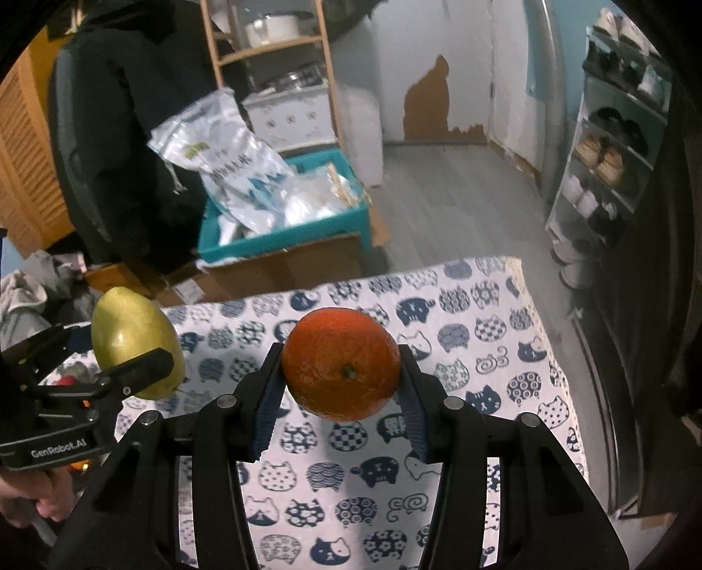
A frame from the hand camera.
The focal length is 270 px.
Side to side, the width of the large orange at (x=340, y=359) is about 4.5 cm.
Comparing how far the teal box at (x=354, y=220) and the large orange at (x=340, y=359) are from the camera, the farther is the teal box.
